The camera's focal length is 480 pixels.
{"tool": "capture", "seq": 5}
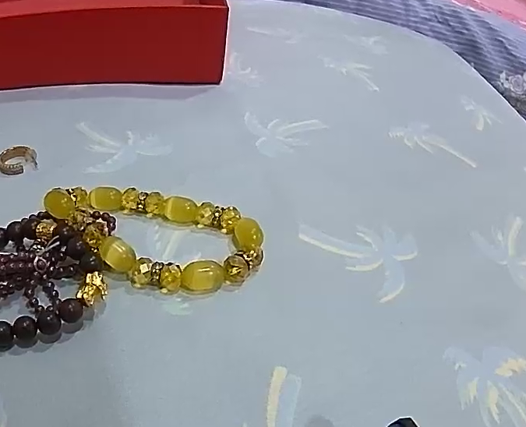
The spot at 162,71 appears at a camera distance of 27.8 centimeters.
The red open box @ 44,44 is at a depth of 25.1 centimeters.
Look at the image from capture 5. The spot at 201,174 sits 21.6 centimeters from the camera.
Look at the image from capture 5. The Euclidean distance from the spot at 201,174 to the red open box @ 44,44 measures 13.2 centimeters.
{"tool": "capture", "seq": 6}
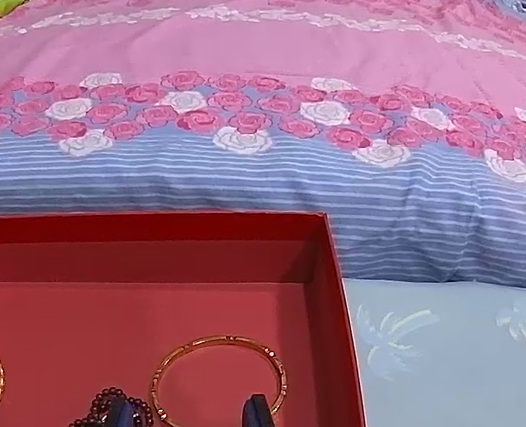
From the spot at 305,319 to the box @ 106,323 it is 10.3 centimeters.
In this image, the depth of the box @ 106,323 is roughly 23.4 centimeters.
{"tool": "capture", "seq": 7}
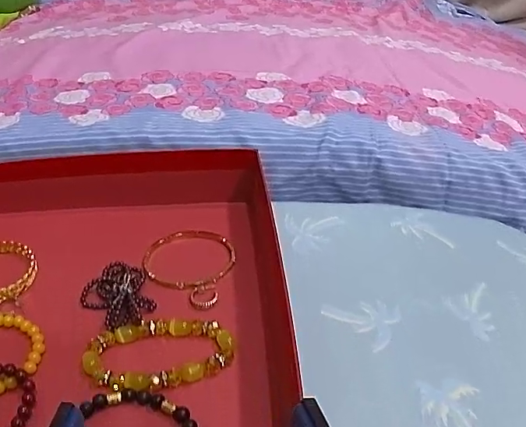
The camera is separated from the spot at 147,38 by 62.2 centimeters.
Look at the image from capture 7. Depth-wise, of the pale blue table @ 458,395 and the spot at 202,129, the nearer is the pale blue table @ 458,395.
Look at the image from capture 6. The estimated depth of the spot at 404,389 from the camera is 21.1 centimeters.
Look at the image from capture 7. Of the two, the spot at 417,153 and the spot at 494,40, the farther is the spot at 494,40.
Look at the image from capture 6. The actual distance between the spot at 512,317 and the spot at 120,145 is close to 26.6 centimeters.
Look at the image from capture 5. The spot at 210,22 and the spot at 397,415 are 22.4 centimeters apart.
